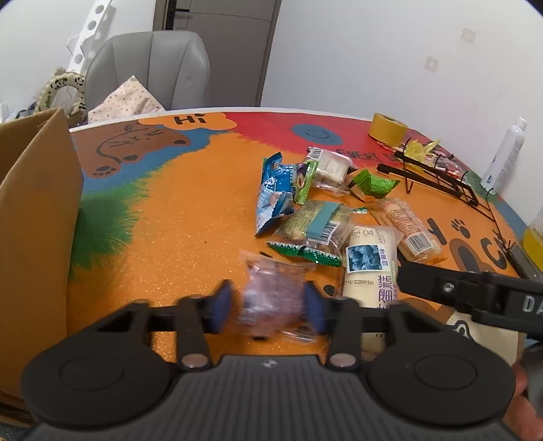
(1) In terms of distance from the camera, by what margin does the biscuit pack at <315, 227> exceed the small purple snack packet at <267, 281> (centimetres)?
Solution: 4.4
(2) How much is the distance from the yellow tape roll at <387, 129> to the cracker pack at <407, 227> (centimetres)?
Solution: 32.5
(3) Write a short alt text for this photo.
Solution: Small snack packets on a brightly patterned table in front of a black robot gripper.
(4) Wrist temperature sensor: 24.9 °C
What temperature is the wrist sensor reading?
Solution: 24.9 °C
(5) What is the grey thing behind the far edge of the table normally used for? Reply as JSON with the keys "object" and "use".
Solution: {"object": "chair", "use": "sitting on"}
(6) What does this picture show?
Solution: A black gripper reaches over a colourful table with a group of small snack packets on it, with a cardboard box to the left and a grey chair behind.
